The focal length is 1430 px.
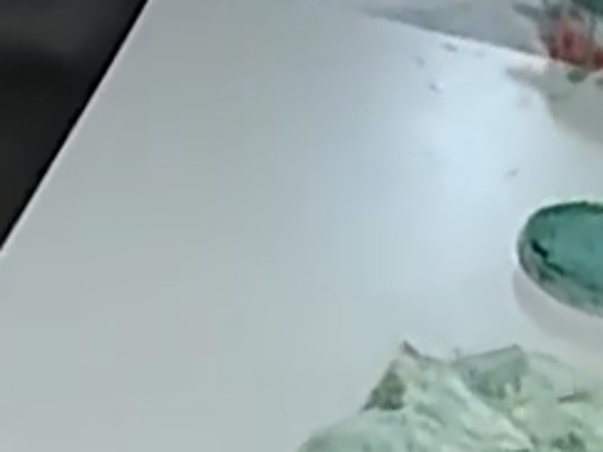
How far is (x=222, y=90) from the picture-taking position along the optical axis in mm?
828

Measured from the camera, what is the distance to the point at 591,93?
92.5 centimetres

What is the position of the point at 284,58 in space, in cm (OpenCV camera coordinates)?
(-1.1, -10.3, 88.0)

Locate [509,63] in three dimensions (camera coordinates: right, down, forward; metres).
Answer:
(0.135, -0.106, 0.948)

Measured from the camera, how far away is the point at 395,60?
90.6 centimetres

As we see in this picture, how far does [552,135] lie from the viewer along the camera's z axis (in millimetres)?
879

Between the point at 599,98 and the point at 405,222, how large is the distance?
19.5 centimetres

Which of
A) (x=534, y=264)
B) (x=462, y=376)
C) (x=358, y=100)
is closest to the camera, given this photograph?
(x=462, y=376)

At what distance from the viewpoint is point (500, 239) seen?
815mm

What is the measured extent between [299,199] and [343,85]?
0.105 metres

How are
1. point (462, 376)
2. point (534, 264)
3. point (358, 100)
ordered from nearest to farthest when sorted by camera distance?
point (462, 376), point (534, 264), point (358, 100)

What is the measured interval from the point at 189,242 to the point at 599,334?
0.699 ft

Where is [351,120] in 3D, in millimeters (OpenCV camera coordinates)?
(28, -62, 838)

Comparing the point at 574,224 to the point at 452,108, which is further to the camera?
the point at 452,108

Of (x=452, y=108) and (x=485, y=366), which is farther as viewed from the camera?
(x=452, y=108)

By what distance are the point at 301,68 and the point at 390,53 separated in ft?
0.236

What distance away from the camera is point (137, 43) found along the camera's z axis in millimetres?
851

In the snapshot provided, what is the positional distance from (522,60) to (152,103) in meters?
0.271

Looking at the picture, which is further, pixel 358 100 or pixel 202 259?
pixel 358 100

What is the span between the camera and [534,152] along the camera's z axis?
0.861m

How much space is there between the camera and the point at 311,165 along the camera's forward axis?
804 mm

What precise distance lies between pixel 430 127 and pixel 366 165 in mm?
63

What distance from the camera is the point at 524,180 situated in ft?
2.781
